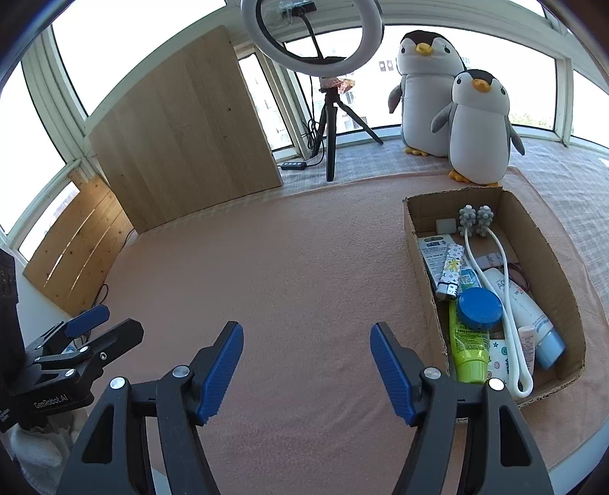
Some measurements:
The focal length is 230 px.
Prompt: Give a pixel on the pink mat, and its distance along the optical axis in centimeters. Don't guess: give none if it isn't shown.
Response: (x=285, y=266), 35 centimeters

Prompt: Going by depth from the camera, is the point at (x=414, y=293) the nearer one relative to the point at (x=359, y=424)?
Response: nope

